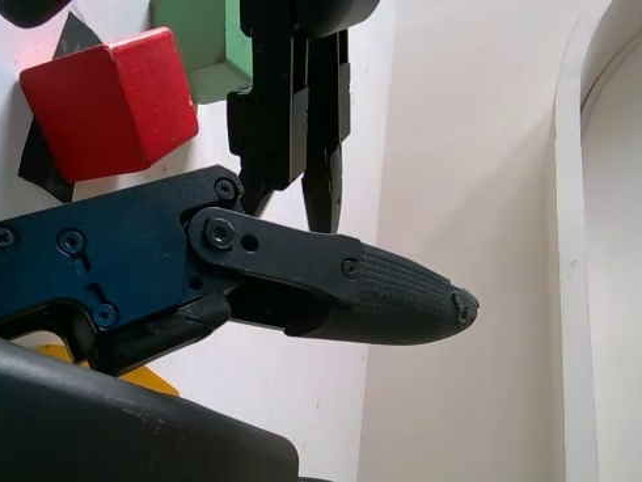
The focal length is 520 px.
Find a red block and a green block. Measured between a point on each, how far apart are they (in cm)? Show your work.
Red block: pixel (112, 104), depth ≈ 18.8 cm
Green block: pixel (214, 49), depth ≈ 24.9 cm
Gap in the image plane ≈ 6.1 cm
Depth gap = 24.9 − 18.8 = 6.1 cm
Total distance = √(gap in the image plane² + depth gap²) = √(6.1² + 6.1²) = 8.6 cm
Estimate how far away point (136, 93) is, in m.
0.188
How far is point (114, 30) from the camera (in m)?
0.243
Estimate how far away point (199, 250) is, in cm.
8.7
